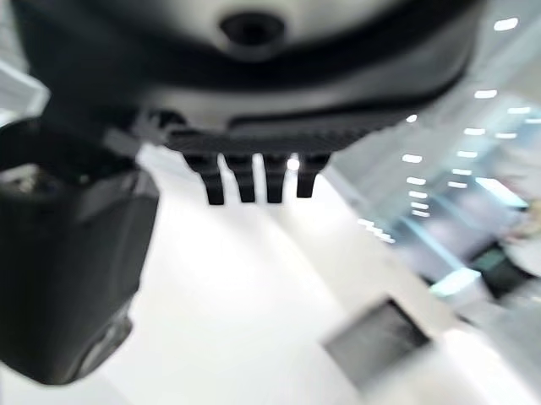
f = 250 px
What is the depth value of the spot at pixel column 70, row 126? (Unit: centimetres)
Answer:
5.6cm
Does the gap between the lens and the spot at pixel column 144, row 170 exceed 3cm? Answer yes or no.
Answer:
yes
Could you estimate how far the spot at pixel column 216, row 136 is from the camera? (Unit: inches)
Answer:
2.6in
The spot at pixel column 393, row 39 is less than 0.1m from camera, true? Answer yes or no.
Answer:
yes
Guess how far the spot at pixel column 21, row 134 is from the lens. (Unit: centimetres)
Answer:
5.5cm
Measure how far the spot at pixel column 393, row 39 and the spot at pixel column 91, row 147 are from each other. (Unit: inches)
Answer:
2.6in
